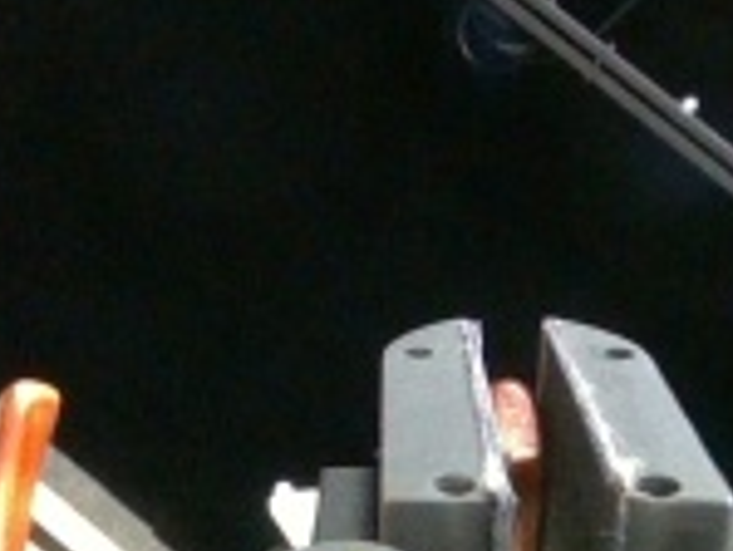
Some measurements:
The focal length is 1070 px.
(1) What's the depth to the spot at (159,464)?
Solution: I'd estimate 1454 millimeters.
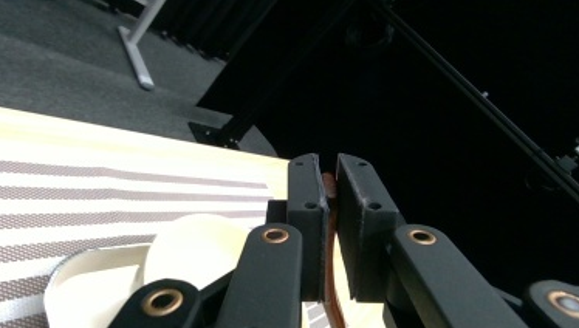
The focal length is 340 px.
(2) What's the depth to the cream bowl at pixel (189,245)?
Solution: I'd estimate 235 millimeters.
